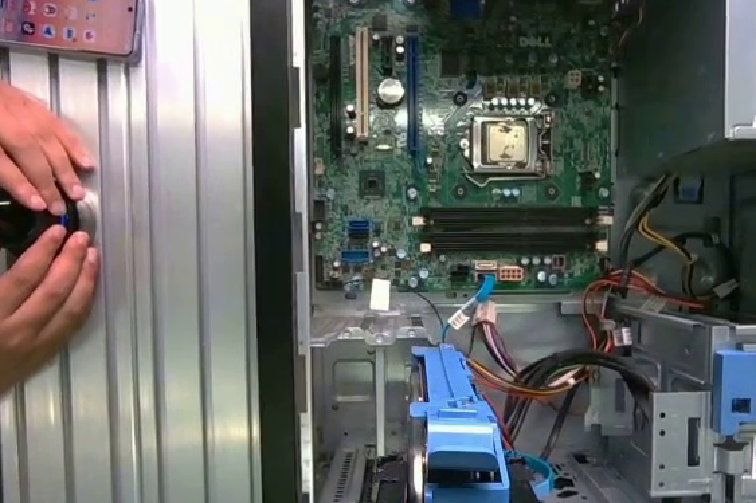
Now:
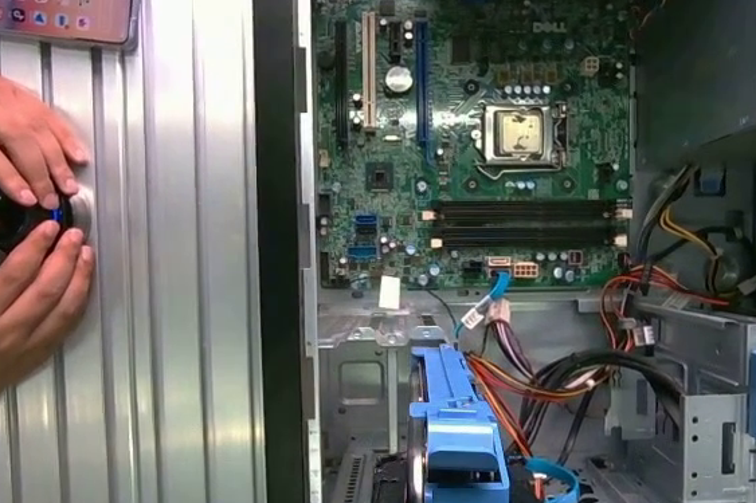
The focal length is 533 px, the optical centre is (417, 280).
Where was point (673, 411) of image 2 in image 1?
[645, 408]
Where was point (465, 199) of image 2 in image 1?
[453, 205]
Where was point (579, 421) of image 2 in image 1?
[562, 418]
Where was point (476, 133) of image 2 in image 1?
[464, 142]
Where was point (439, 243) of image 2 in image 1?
[428, 247]
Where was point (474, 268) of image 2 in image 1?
[462, 272]
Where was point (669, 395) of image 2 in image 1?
[643, 393]
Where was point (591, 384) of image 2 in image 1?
[572, 382]
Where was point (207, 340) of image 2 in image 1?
[206, 339]
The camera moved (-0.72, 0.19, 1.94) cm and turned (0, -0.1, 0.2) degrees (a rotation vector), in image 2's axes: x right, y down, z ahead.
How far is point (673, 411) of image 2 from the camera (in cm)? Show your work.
In image 1: (645, 408)
Lens distortion: small
Corrected for the turn = (645, 408) rotated by (0, 0.1, -0.2) degrees = (647, 407)
Parallax in x = 647 - 673 = -26 px
Pixels from centre = 647 - 417 = 230 px
Depth = (focal length * move right - pixels from centre * move ahead) / parallax = (533 * (-0.72) - 230 * 1.94) / (-26) = (-383.76 - 446.2) / (-26) = -829.96 / (-26) = 31.9 cm
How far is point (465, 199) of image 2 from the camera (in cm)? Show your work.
In image 1: (453, 205)
Lens distortion: small
Corrected for the turn = (453, 205) rotated by (0, 0.1, -0.2) degrees = (454, 205)
Parallax in x = 454 - 465 = -11 px
Pixels from centre = 454 - 417 = 37 px
Depth = (focal length * move right - pixels from centre * move ahead) / parallax = (533 * (-0.72) - 37 * 1.94) / (-11) = (-383.76 - 71.78) / (-11) = -455.54 / (-11) = 41.4 cm
